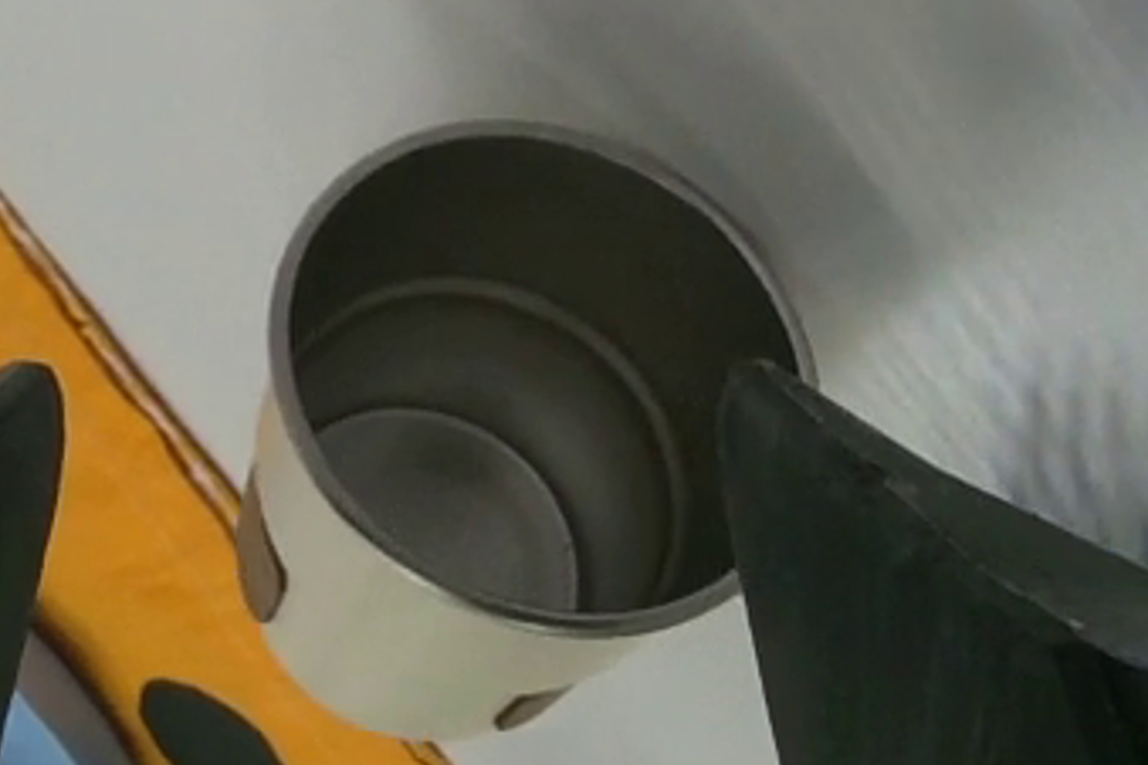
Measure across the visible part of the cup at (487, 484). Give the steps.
Actual size ≈ 9.6 cm
Endpoints: (403, 735), (605, 139)
Apparent size = √((605 - 403)² + (735 - 139)²) = 629 px
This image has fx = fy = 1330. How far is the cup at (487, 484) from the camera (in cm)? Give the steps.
Distance = focal length · actual size / apparent size = 1330 · 9.6 / 629 = 20.3 cm
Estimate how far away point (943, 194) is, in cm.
17.5
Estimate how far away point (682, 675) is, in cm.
26.9
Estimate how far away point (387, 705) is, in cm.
19.9
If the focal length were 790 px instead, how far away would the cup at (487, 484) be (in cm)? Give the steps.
Distance = focal length · actual size / apparent size = 790 · 9.6 / 629 = 12.1 cm
